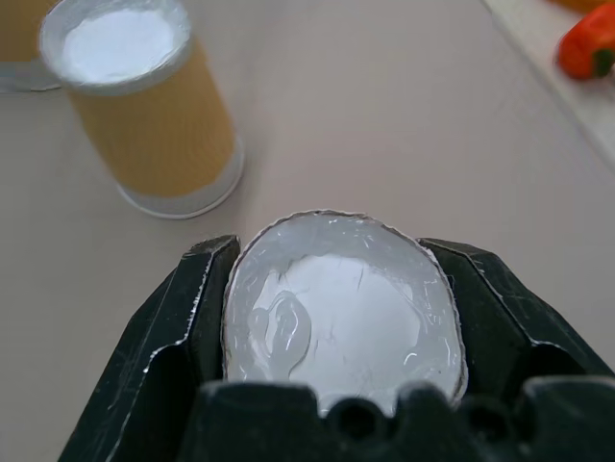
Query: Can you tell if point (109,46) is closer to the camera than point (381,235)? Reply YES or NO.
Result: NO
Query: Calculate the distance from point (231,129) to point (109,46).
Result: The distance is about 6.8 cm.
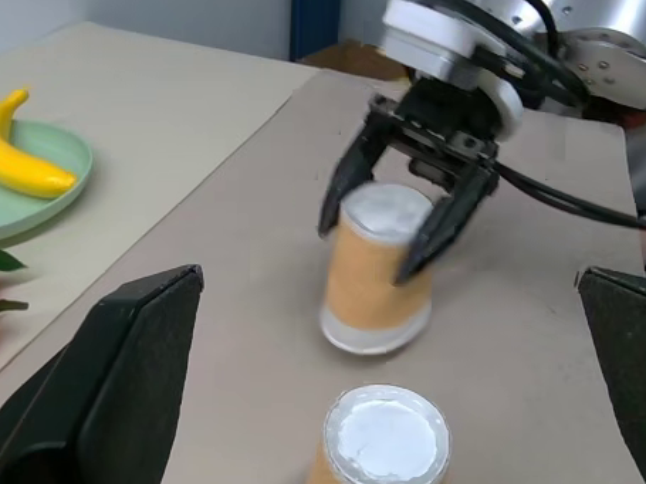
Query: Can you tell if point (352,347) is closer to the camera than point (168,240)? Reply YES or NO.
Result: YES
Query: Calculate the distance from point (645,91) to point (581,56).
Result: The distance is about 4.4 cm.
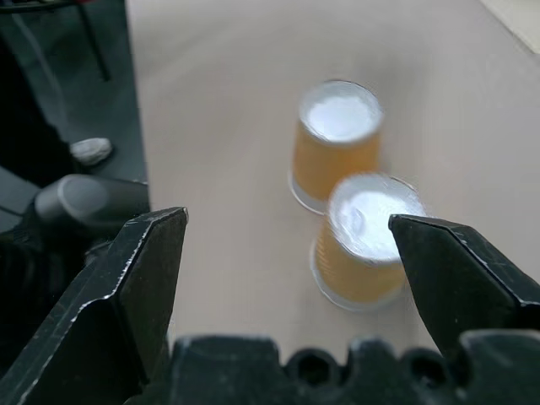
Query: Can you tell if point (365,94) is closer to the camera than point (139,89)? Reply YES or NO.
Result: YES
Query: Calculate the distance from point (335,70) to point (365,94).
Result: The distance is about 15.1 cm.
